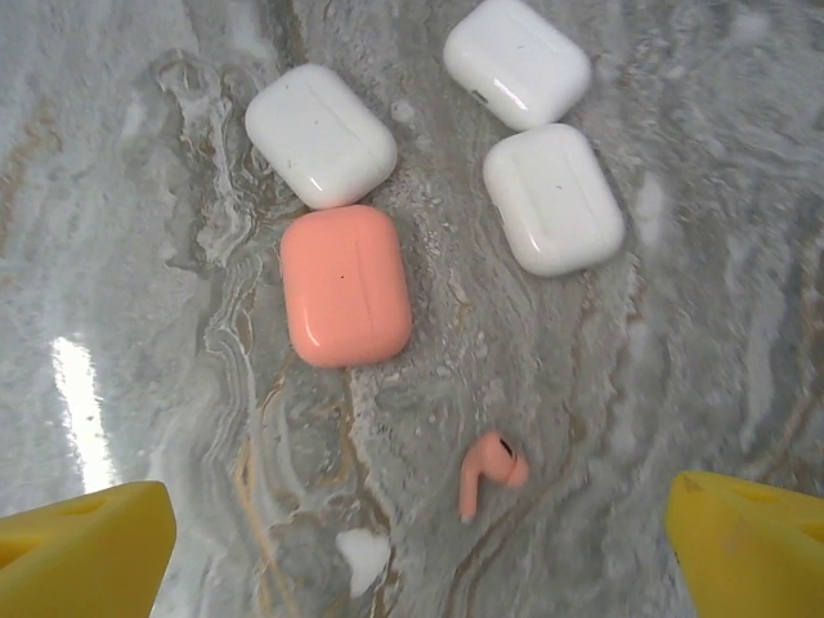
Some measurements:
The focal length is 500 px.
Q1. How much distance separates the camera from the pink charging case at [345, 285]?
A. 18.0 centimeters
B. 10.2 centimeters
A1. A. 18.0 centimeters

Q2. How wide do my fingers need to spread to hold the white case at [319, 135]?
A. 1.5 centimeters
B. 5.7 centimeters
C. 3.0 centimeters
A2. B. 5.7 centimeters

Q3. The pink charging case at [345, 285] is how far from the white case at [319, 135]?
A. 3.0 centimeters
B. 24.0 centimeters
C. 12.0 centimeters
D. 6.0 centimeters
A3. D. 6.0 centimeters

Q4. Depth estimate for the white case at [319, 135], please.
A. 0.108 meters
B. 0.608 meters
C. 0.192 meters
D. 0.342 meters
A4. C. 0.192 meters

